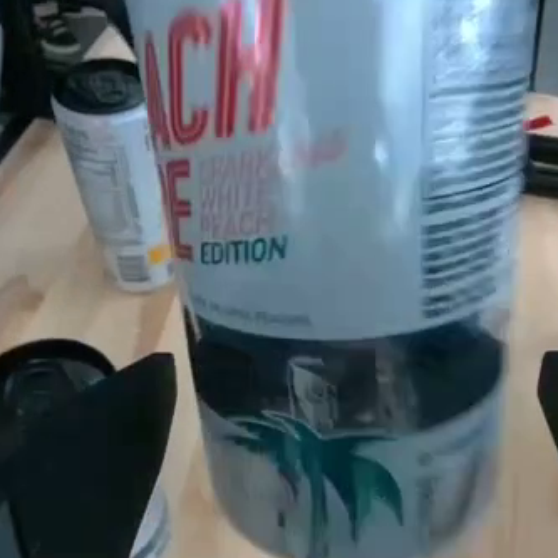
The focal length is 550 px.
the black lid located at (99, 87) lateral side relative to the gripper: left
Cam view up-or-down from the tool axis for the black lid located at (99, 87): up
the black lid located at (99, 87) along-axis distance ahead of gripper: 0.224 meters
